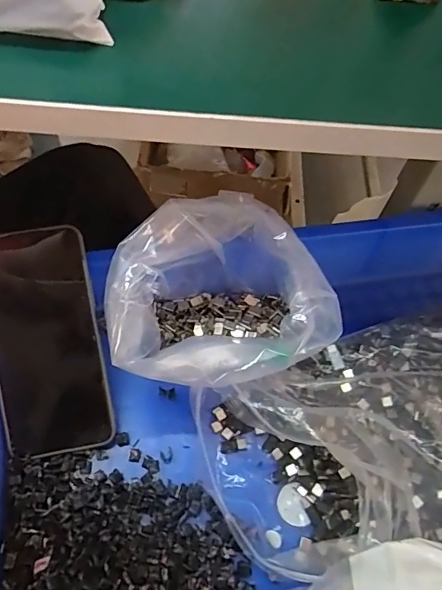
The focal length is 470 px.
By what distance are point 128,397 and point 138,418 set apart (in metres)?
0.019

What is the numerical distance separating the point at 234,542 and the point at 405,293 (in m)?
0.272

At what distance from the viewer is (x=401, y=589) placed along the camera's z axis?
9.63 inches

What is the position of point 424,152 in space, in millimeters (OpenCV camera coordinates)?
(116, -81, 266)

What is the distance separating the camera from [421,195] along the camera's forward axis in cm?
40.7

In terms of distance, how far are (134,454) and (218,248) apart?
16.7cm

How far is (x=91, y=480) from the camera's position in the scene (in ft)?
1.118

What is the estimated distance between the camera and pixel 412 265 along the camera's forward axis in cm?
44.0

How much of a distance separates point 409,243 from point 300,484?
227 mm

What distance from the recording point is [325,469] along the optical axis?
34.2cm

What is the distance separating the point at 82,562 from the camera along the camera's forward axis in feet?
1.015

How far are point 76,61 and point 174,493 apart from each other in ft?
0.964

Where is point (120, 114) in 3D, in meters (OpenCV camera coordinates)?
(-0.054, -0.097, 0.251)

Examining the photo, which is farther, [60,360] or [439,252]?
[60,360]

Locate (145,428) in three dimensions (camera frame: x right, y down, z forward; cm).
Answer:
(-5.9, 10.4, 36.4)

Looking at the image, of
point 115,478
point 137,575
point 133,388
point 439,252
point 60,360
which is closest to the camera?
point 137,575

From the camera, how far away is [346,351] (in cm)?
38.4

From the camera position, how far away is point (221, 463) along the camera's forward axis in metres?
0.355

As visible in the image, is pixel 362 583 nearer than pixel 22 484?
Yes

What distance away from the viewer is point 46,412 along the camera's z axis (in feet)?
1.852

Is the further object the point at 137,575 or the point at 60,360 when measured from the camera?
the point at 60,360

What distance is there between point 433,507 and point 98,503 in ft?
0.781

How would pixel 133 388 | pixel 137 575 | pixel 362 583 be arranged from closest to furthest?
1. pixel 362 583
2. pixel 137 575
3. pixel 133 388
